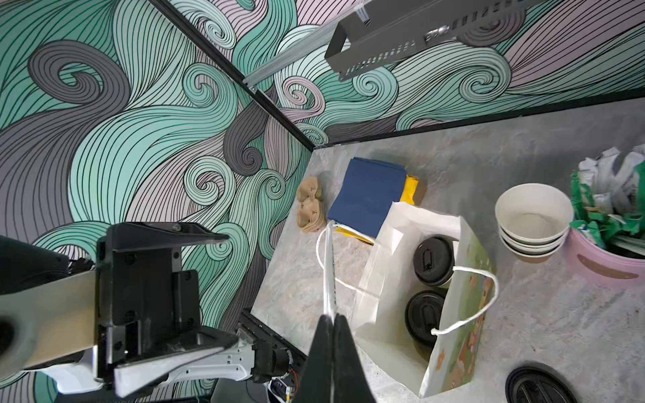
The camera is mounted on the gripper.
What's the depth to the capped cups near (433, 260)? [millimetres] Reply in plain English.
Measured from the camera, the capped cups near (433, 260) is 409 millimetres away.
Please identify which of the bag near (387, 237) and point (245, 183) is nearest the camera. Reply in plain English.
Of the bag near (387, 237) and point (245, 183), nearest the camera position is the bag near (387, 237).
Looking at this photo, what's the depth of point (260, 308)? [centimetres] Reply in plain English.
Point (260, 308) has a depth from the camera of 85.1 centimetres.
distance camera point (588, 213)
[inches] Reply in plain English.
The estimated depth of point (588, 213) from the camera is 10.9 inches.
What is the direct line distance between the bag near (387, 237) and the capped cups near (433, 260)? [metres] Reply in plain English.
The straight-line distance between the bag near (387, 237) and the capped cups near (433, 260) is 0.100 metres.
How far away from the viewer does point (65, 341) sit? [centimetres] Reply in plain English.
Seen from the camera, point (65, 341) lies at a depth of 15.6 centimetres.
